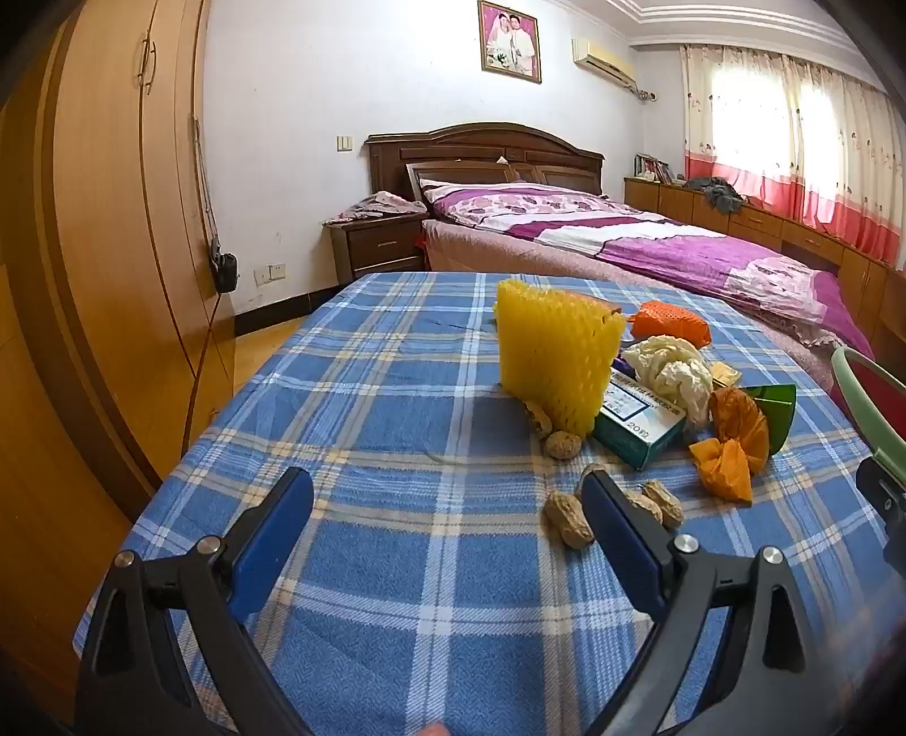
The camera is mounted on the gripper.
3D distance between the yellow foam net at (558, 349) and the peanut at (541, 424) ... 4 centimetres.
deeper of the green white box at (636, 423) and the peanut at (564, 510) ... The green white box.
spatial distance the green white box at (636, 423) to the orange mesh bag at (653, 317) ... 12 centimetres.
